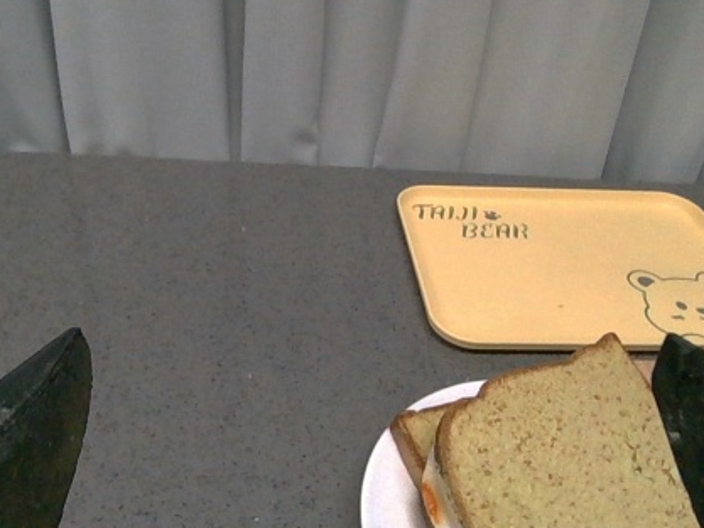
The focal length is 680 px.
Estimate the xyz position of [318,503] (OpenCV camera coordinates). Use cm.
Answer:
(-2.0, 13.9, 39.8)

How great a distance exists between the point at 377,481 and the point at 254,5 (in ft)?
1.46

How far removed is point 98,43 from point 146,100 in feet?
0.24

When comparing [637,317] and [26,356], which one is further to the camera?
[637,317]

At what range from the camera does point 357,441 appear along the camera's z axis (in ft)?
1.44

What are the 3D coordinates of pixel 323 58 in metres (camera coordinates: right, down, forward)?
(-0.029, -0.207, 0.667)

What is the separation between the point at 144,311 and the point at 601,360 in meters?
0.33

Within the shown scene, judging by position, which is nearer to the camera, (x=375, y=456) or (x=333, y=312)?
(x=375, y=456)

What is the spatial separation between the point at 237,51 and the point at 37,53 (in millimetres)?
203

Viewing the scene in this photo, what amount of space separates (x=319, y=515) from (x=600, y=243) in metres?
0.40

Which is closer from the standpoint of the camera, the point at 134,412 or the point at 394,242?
the point at 134,412

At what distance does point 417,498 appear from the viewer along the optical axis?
0.39 metres

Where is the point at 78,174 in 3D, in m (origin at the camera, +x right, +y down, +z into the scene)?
(-0.284, -0.093, 0.678)

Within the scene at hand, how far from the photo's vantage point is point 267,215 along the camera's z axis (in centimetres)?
64.8

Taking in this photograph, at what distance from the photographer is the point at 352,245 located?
61.9 centimetres

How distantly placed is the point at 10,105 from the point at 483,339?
538mm

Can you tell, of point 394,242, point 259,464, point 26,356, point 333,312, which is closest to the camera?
point 259,464

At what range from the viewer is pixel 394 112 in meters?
0.69

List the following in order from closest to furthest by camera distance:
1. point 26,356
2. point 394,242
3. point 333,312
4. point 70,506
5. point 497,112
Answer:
point 70,506 → point 26,356 → point 333,312 → point 394,242 → point 497,112

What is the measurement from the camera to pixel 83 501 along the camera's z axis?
1.253 ft

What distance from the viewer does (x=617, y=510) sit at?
0.35 meters

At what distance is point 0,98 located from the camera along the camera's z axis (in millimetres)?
673

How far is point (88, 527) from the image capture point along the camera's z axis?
37.0 centimetres
